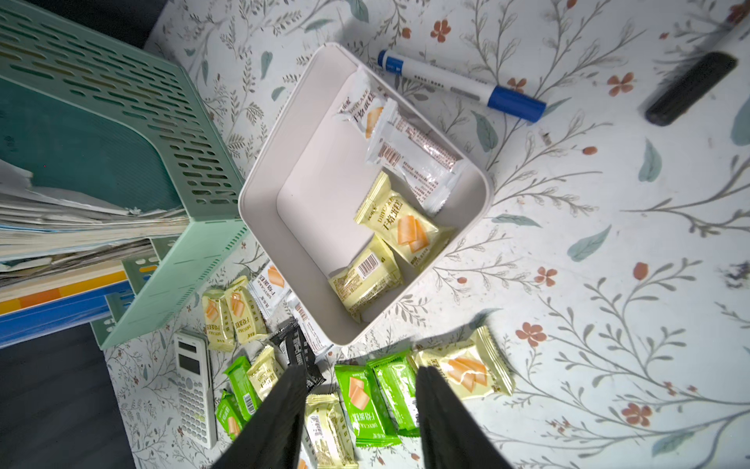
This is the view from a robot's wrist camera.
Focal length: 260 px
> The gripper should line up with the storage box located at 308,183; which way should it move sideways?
left
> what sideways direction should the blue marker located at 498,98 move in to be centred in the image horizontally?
left
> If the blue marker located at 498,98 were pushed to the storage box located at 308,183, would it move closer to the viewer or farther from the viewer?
farther
